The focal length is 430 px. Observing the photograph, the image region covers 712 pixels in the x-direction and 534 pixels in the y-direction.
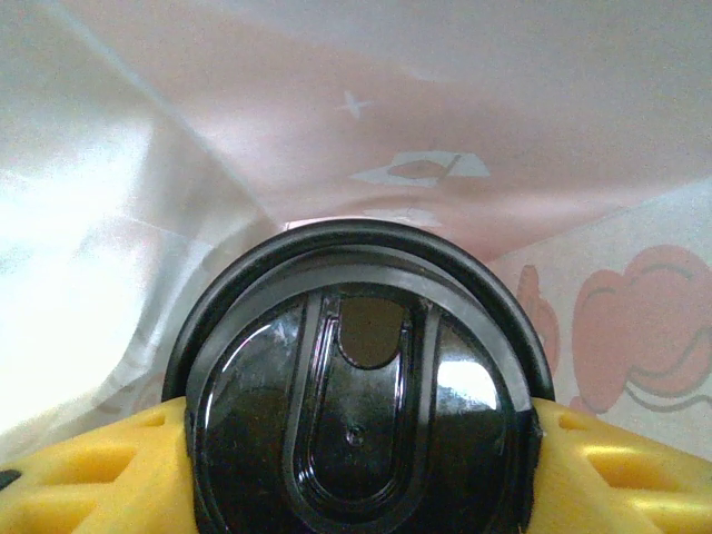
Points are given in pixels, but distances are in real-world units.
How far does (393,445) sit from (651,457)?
42mm

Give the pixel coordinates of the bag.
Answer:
(445,100)

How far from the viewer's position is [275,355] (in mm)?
79

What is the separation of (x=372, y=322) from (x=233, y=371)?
27mm

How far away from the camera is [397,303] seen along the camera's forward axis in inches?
3.20

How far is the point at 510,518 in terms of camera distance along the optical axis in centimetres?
7.8

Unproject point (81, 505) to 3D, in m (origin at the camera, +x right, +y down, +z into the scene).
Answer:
(-0.036, 0.032, 0.057)

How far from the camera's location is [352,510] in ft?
0.251

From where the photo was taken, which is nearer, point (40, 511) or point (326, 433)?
point (40, 511)

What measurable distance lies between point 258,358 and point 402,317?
0.027 m

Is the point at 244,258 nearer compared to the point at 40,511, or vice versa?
the point at 40,511

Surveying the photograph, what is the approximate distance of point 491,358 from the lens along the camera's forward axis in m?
0.079

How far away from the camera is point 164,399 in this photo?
0.093 m

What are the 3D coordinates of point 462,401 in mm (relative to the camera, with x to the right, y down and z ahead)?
(20, 25, 80)

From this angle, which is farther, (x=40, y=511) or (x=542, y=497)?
(x=542, y=497)

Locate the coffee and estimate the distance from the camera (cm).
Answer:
(356, 367), 8.1 cm

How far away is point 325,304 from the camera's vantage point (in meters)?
0.080

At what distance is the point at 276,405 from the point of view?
78mm
